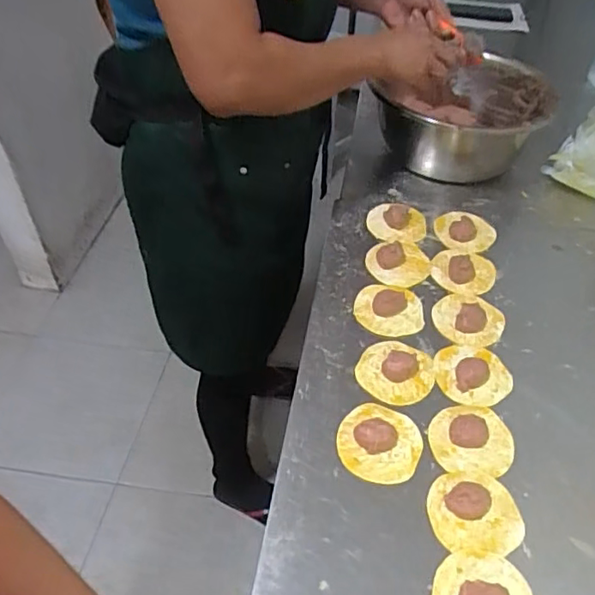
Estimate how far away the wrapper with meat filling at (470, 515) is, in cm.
51.3
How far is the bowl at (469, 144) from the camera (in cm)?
90.8
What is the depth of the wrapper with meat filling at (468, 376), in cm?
62.9
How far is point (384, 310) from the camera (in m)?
0.68
